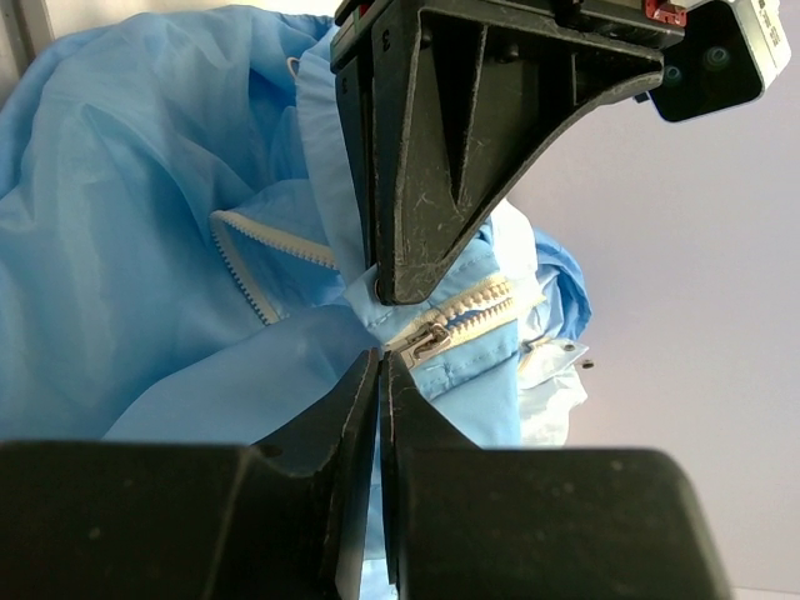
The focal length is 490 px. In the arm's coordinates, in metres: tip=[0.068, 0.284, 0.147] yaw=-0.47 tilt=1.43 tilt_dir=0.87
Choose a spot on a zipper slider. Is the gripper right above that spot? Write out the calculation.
Zipper slider: pixel (431, 338)
Going straight down, the gripper lands at: (247, 385)
Offset right in the picture ≈ 0.010 m
Offset up in the picture ≈ 0.009 m
Picture right, in the arm's axes = (cos(yaw), sin(yaw)) = (cos(-0.47), sin(-0.47)) = (0.892, -0.453)
Picture up, in the arm's axes = (-sin(yaw), cos(yaw)) = (0.453, 0.892)
Move = offset right * picture right + offset up * picture up = 0.010 * (0.892, -0.453) + 0.009 * (0.453, 0.892) = (0.013, 0.003) m
New position = tip + move = (0.068, 0.284) + (0.013, 0.003) = (0.081, 0.287) m
Length of the move = sqrt(0.013^2 + 0.003^2) = 0.013 m
Lined up (within 0.02 m)? 0.013 < 0.02, so yes
